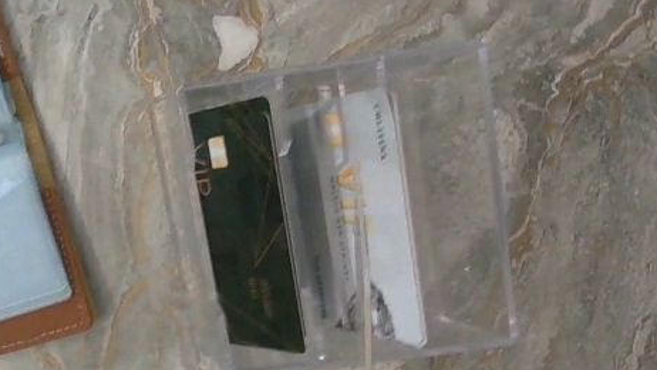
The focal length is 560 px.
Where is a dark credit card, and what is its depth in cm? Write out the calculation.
Location: (241, 199)
Edge pixels: (226, 105), (263, 346)
Apparent size = sqrt((263 - 226)^2 + (346 - 105)^2) = 244 px
Physical size ≈ 8.9 cm
Distance from the camera = focal length * physical size / apparent size = 560 * 8.9 / 244 = 20.4 cm
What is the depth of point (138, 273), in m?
0.229
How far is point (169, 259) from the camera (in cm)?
23.0
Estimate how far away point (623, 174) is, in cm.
26.0
